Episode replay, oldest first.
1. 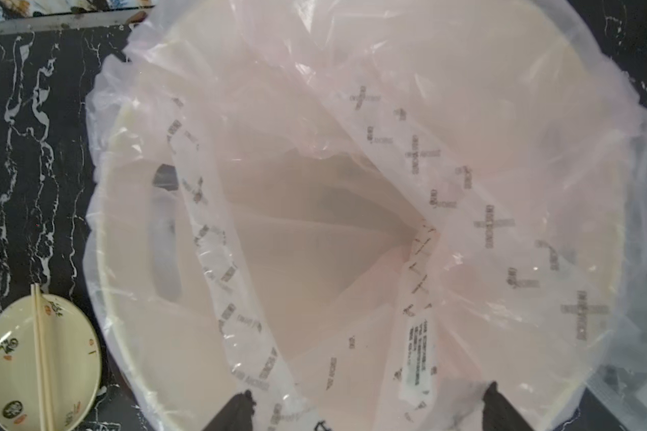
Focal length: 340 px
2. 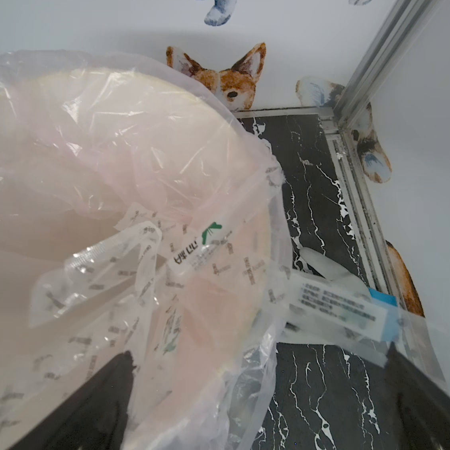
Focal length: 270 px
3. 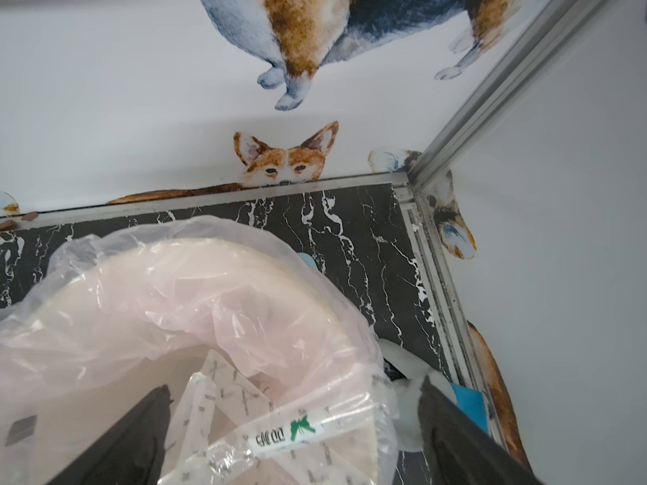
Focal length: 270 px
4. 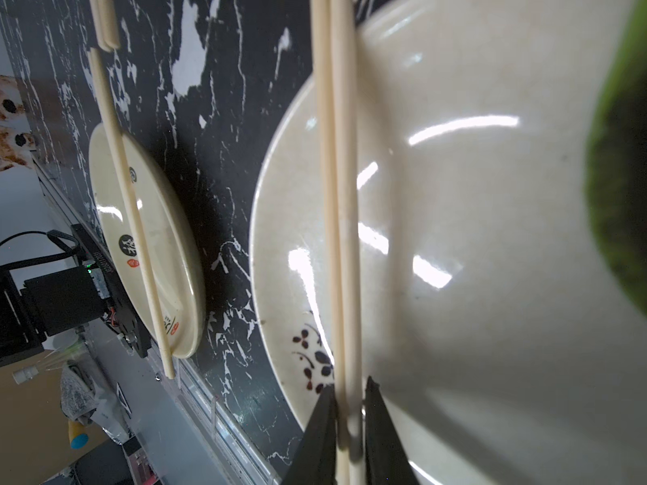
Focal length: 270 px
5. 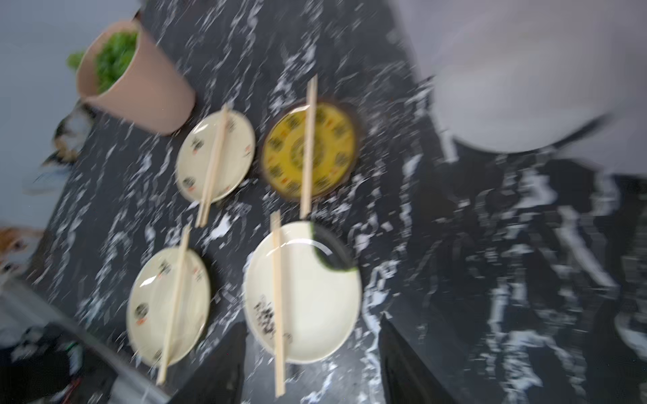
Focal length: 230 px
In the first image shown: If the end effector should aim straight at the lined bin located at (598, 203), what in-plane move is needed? Along its own axes, the gripper should go toward the lined bin located at (598, 203) by 0.075 m right and 0.041 m up.
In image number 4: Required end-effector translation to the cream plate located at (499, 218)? The end effector reaches the cream plate located at (499, 218) with its fingertips after moving 0.033 m right, 0.066 m up and 0.005 m back.
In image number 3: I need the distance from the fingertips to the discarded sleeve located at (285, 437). The distance from the fingertips to the discarded sleeve located at (285, 437) is 0.066 m.
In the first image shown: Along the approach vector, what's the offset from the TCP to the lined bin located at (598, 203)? The approach-axis offset between the TCP and the lined bin located at (598, 203) is 0.041 m.
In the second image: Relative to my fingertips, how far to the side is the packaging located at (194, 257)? Measured sideways from the fingers, the position of the packaging located at (194, 257) is 0.039 m left.
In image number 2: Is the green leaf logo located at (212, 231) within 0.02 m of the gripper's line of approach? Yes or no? No
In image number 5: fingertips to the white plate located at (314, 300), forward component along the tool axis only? The approach depth from the fingertips to the white plate located at (314, 300) is about 0.134 m.
